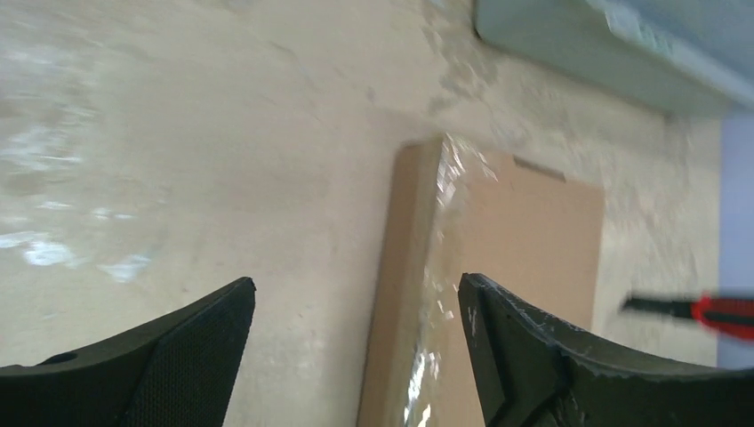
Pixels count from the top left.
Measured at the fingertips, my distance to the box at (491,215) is 0.140 m.
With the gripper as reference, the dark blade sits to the right.
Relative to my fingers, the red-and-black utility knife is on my right.
